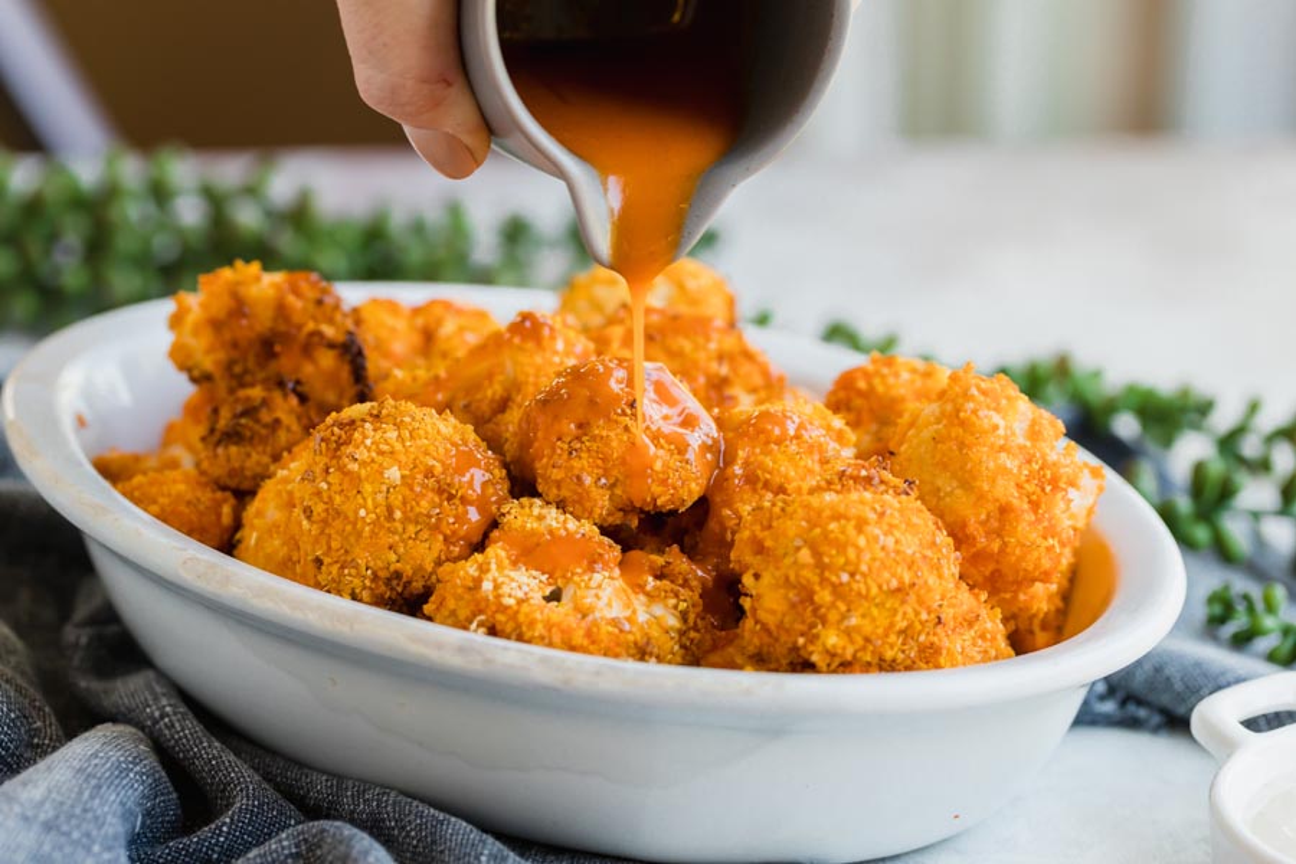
length of the sauce-covered cauliflower floret seen at (854, 588): 0.04 m.
the dish interior seen at (153, 393) actual length: 0.23 m.
Distance (the sauce-covered cauliflower floret seen at (854, 588), the dish interior seen at (153, 393)): 0.19 m.
